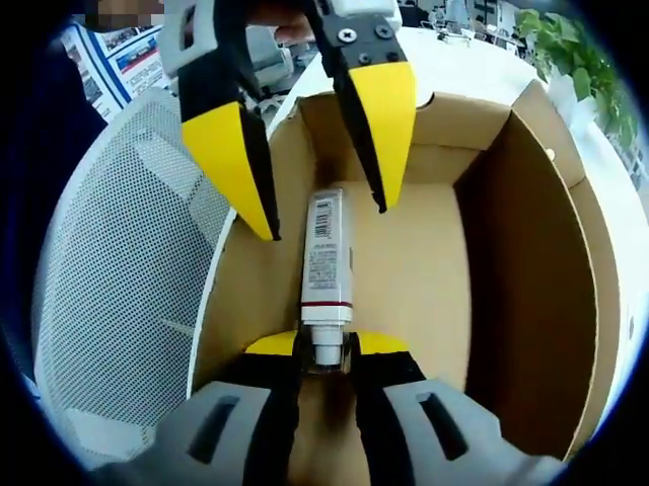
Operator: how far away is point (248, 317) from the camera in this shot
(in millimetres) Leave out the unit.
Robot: 85
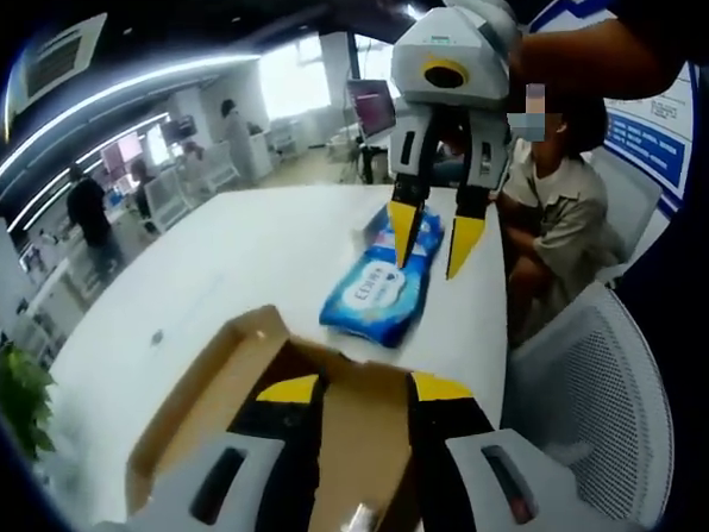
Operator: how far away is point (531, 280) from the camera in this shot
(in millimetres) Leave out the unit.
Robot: 679
